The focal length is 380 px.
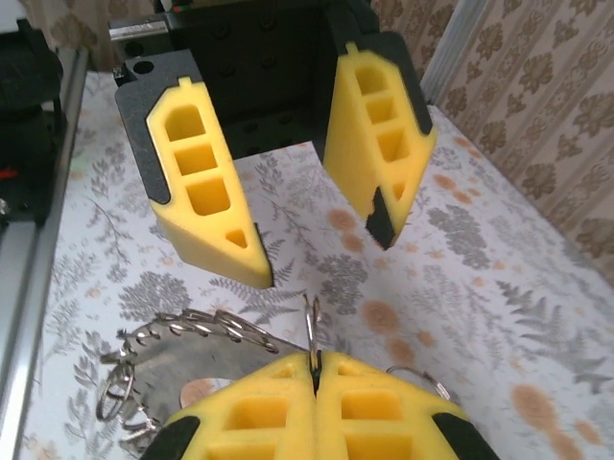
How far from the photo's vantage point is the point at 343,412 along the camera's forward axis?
7.0cm

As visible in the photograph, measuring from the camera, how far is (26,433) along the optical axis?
25.6 cm

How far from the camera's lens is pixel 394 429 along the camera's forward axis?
6.0 cm

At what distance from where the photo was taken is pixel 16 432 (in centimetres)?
25.5

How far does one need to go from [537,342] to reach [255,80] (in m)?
0.445

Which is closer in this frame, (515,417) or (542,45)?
(515,417)

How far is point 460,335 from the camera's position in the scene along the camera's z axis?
1.343 ft

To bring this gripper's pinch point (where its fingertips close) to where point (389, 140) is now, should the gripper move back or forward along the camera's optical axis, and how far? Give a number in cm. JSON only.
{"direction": "forward", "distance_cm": 3.2}

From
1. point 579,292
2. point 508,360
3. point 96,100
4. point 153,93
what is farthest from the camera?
point 96,100

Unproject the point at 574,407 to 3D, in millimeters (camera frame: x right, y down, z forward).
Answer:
(272, 183, 381)

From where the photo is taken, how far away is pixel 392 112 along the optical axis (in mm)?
127

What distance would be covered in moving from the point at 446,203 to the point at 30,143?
0.550 m

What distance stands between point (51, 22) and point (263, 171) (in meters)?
0.442

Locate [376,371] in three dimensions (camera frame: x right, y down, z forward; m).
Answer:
(0.014, 0.030, 0.078)

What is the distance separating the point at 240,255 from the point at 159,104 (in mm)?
51

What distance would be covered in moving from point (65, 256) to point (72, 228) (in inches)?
1.48

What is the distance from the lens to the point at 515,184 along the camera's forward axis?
72.3 cm

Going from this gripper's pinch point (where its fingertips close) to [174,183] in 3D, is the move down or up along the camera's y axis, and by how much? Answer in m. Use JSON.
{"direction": "up", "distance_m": 0.049}

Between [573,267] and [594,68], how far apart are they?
0.322m

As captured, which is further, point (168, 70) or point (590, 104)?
point (590, 104)

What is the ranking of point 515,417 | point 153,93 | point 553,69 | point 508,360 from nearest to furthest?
point 153,93 → point 515,417 → point 508,360 → point 553,69

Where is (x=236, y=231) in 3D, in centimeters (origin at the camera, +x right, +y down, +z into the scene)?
(-2.1, 0.0, 10.7)

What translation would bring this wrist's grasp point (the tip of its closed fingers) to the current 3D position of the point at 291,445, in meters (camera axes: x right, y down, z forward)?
(-0.004, -0.003, -0.037)

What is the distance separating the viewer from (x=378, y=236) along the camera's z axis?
0.425ft

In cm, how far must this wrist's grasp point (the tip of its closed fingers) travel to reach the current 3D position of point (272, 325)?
27.8

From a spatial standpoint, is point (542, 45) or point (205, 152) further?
point (542, 45)

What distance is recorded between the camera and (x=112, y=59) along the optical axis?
0.670 m
